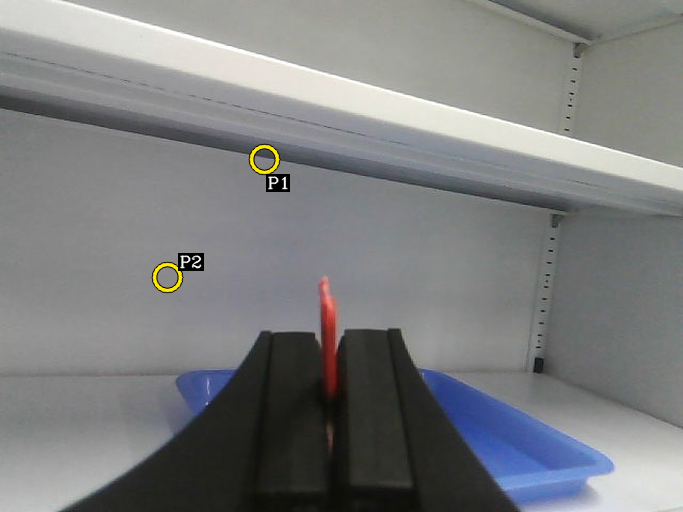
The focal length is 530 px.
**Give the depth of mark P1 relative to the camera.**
0.653m

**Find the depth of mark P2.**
0.612m

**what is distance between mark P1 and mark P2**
0.184m

